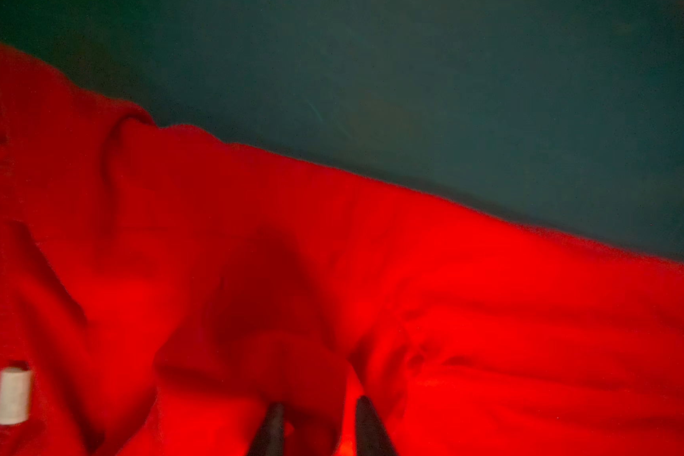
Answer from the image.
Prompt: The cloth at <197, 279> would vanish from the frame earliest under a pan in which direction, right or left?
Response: Right.

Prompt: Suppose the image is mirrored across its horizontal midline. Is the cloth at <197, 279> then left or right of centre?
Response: Left.

